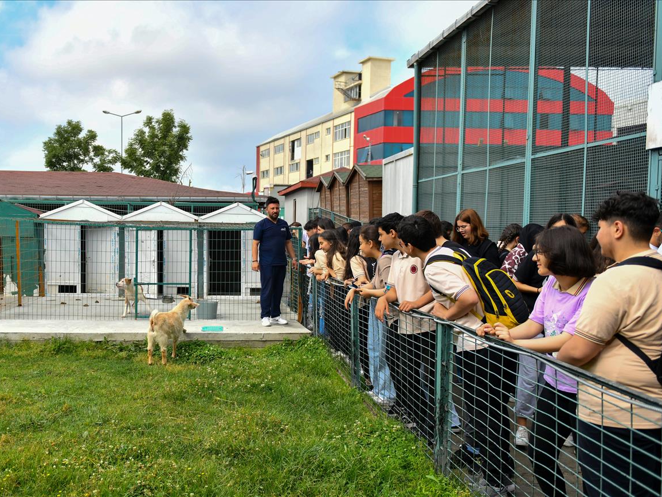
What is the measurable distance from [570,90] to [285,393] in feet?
20.4

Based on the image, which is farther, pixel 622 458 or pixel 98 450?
pixel 98 450

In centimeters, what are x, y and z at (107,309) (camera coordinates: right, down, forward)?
(-457, 125, 1181)

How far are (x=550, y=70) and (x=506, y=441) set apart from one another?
7464 mm

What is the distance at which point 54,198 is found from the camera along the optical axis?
65.3 ft

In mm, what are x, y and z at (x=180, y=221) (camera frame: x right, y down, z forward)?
(-3638, -657, 13982)

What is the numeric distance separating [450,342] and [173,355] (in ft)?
16.6

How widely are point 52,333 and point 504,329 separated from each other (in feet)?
24.3

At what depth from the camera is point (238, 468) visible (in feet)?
13.4

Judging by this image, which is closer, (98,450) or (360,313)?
(98,450)

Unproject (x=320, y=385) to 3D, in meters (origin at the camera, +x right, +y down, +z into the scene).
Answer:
(-0.11, 1.44, 6.14)

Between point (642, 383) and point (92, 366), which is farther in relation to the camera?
point (92, 366)

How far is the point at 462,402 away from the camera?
12.3ft

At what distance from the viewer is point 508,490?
3364 millimetres

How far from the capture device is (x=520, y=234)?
5.70 m

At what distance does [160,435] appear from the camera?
480 cm

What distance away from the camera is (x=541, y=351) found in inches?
125

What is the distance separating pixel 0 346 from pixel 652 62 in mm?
9412

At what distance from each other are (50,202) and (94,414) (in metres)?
16.2

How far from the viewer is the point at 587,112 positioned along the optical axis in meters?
8.20

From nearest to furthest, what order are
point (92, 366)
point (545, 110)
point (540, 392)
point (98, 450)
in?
point (540, 392)
point (98, 450)
point (92, 366)
point (545, 110)

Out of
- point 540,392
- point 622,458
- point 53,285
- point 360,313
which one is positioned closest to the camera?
point 622,458

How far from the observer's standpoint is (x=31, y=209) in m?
16.2
